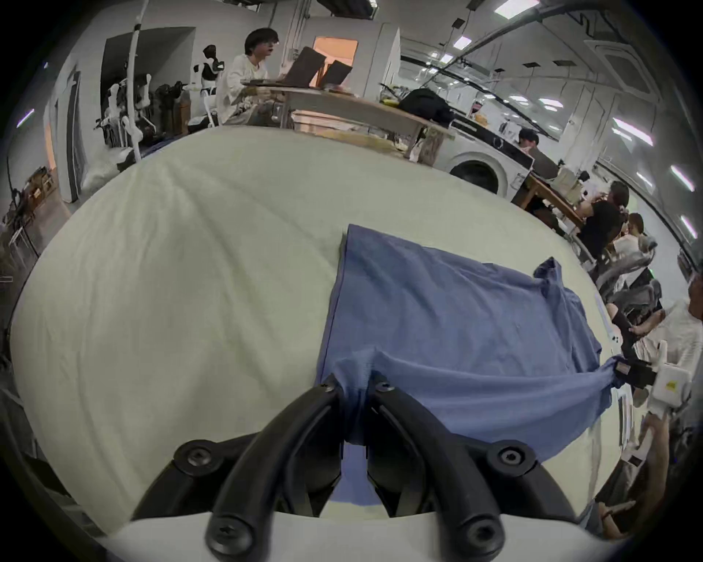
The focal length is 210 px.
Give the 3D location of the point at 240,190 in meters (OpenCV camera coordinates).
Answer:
(-0.187, -0.154, 0.300)

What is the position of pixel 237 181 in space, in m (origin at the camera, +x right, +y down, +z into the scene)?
(-0.211, -0.186, 0.320)

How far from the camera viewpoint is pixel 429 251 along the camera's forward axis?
0.284 meters

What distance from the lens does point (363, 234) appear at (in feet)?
0.874

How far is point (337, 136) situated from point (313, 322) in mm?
1464

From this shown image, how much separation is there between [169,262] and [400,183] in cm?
49.5

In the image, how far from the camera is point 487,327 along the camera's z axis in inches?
9.07

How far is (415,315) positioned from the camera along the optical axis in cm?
21.7

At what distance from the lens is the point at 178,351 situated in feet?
0.453

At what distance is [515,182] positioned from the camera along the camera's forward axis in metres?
0.914

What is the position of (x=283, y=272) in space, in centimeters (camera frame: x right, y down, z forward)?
(-7.3, -1.1, 21.8)

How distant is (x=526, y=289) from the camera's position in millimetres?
298

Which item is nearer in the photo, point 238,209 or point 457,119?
point 238,209

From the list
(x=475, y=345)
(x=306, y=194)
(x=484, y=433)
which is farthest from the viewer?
(x=306, y=194)

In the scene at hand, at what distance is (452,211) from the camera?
441 millimetres

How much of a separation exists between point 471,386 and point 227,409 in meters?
0.210

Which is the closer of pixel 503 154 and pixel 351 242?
pixel 351 242

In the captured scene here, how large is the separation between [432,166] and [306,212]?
1042 millimetres

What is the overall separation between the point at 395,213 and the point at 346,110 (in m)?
0.807

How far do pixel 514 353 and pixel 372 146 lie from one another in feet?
4.479

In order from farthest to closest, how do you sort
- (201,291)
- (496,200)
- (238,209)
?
(496,200), (238,209), (201,291)

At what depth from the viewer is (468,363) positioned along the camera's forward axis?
19.4 centimetres

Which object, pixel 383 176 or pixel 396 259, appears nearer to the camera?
pixel 396 259
